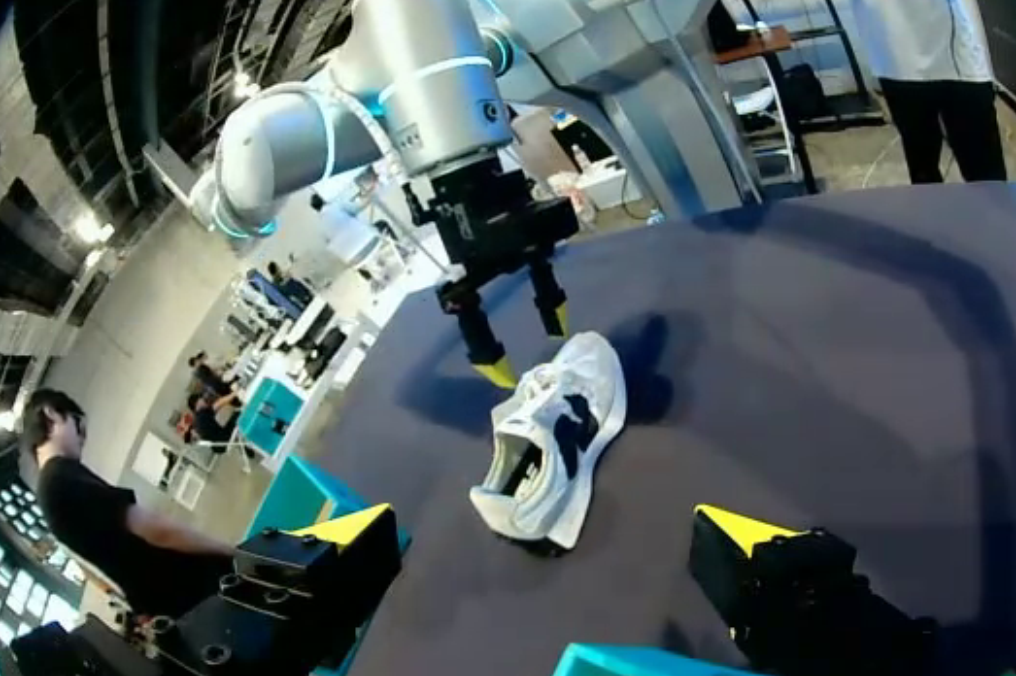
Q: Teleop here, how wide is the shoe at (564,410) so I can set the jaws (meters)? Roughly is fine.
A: 0.13
